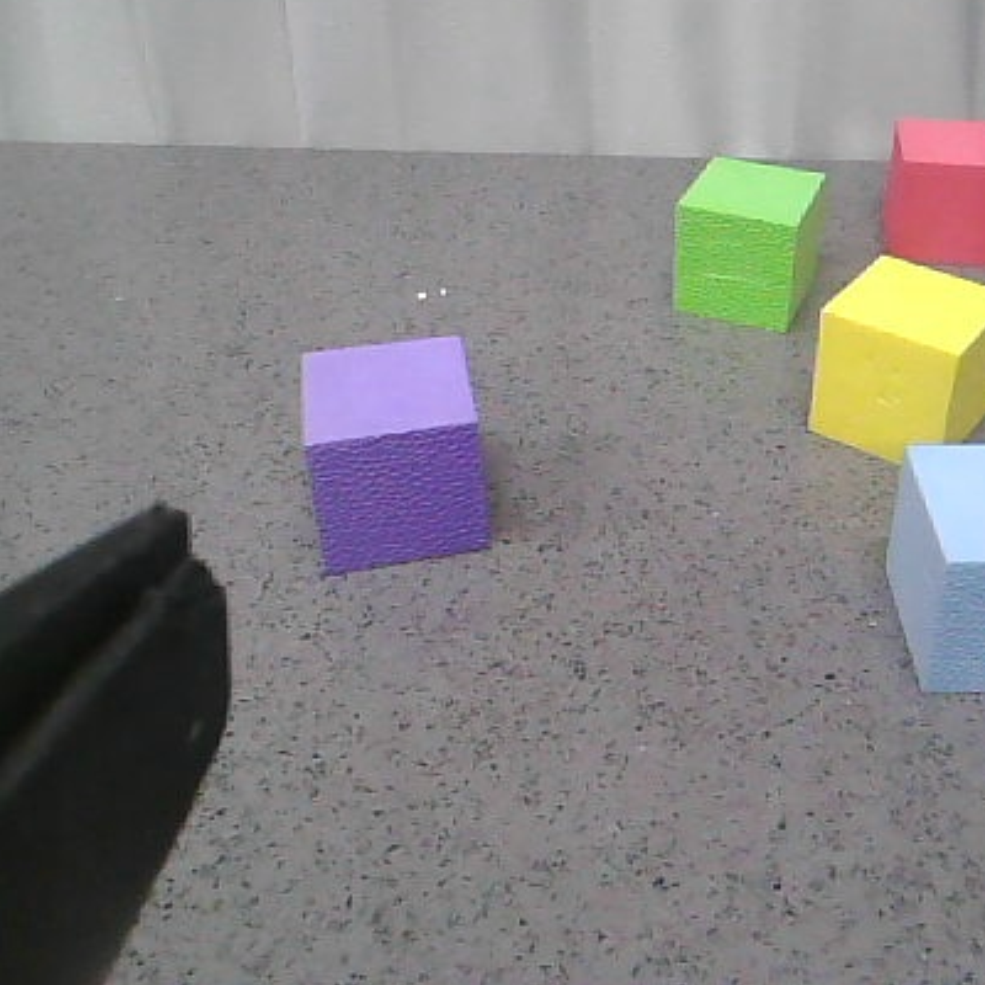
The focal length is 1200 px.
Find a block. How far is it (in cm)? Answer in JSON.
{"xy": [390, 427], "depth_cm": 42.0}
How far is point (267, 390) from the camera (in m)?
0.540
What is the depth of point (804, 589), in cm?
44.2
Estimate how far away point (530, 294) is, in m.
0.618
